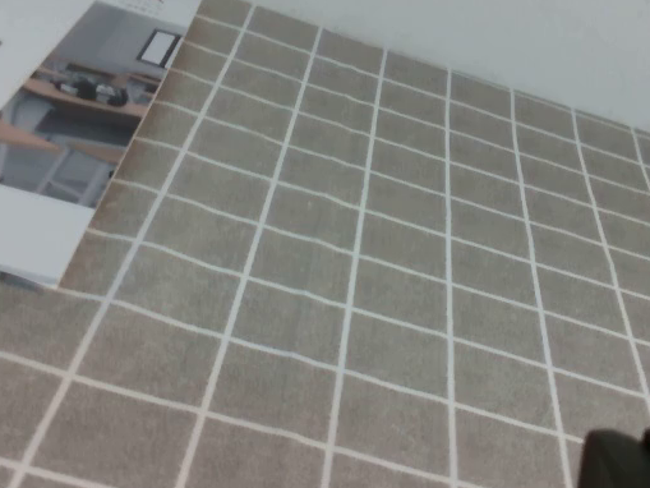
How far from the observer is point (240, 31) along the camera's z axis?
0.518 metres

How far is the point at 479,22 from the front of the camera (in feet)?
1.801

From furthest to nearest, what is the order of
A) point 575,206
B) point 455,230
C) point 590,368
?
point 575,206 > point 455,230 > point 590,368

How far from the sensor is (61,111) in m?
0.373

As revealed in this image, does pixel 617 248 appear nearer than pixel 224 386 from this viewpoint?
No

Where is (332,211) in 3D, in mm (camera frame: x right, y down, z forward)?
(4, -17, 397)

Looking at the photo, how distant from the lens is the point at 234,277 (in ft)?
1.105

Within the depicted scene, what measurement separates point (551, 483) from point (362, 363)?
0.286ft

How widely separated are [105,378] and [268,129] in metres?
0.202

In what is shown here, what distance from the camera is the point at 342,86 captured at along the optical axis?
1.656 ft

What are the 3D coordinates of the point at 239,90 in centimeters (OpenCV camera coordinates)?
(-5.0, -9.0, 46.1)

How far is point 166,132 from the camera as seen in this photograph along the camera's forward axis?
1.329ft

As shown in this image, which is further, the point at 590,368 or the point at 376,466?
the point at 590,368

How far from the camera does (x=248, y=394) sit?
29.0 cm

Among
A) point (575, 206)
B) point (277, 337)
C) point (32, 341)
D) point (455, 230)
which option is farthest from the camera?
point (575, 206)

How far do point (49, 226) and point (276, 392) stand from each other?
11.3 centimetres

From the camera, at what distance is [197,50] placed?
48.2 cm

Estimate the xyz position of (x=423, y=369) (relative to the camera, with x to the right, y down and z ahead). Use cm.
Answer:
(4.2, 5.4, 32.8)

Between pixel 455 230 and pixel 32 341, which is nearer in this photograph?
pixel 32 341

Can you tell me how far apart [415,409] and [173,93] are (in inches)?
9.08

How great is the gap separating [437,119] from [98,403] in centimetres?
31.5

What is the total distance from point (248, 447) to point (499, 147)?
0.995ft

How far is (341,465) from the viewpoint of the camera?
27.8 cm
